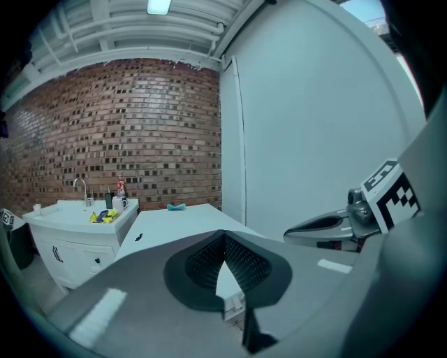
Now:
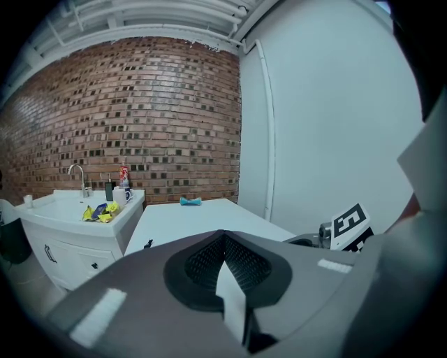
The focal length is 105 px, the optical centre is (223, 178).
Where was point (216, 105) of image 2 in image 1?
[197, 122]
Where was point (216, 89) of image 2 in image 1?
[197, 107]
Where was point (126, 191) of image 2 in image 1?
[123, 200]
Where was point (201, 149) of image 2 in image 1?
[185, 162]
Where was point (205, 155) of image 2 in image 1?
[189, 167]
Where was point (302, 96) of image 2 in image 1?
[265, 111]
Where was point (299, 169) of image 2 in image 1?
[264, 175]
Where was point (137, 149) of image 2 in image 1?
[131, 165]
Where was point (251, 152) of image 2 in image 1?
[229, 161]
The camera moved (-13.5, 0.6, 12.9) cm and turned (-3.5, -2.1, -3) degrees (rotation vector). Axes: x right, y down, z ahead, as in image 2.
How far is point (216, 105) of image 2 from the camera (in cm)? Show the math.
Match in image 1: (197, 122)
Lens distortion: too large to triangulate
Depth ≈ 84.9 cm
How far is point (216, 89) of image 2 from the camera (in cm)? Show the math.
Match in image 1: (197, 107)
Lens distortion: too large to triangulate
Depth ≈ 82.8 cm
